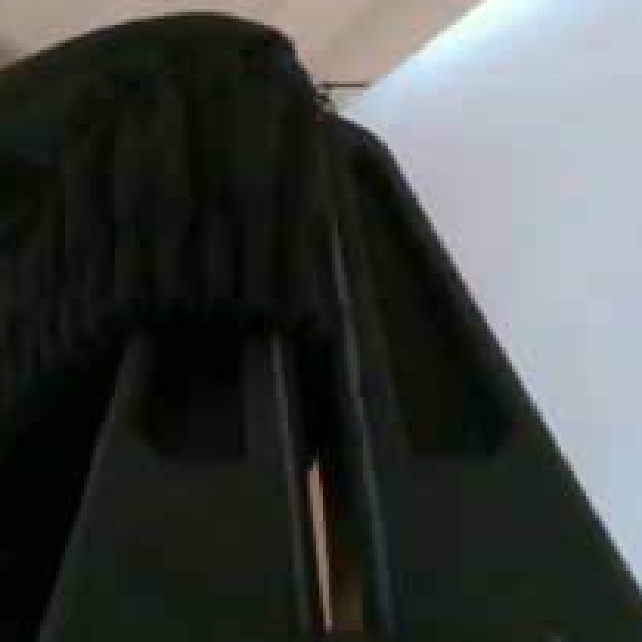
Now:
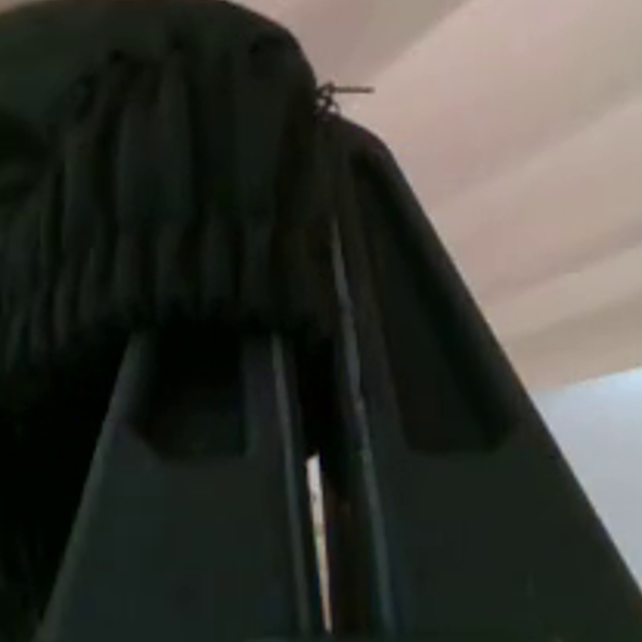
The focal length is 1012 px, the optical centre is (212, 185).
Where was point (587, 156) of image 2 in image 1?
out of view
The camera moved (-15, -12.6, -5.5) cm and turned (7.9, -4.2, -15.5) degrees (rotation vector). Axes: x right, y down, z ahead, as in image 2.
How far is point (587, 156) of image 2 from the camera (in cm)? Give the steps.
Same point in image 1: out of view, so can't triangulate
Depth: about 92.9 cm
